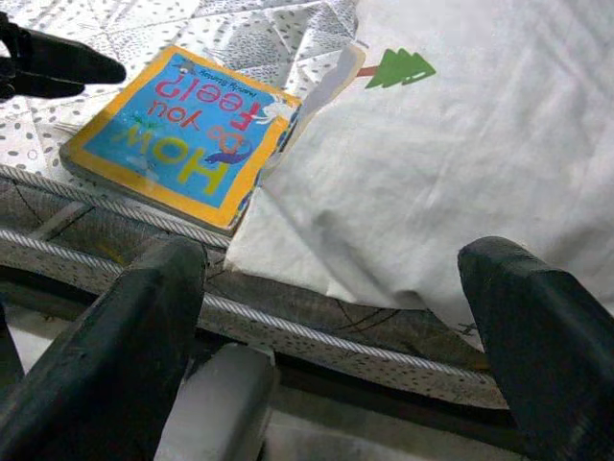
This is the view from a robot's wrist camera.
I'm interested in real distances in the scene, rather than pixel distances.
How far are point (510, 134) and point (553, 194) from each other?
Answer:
approximately 4.3 centimetres
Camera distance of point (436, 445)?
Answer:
approximately 64.0 centimetres
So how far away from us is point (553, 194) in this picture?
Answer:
approximately 23.1 centimetres
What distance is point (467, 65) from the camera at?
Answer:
approximately 26.1 centimetres
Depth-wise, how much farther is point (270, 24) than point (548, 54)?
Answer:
approximately 24.3 centimetres
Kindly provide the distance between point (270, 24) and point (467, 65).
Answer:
approximately 31.7 centimetres
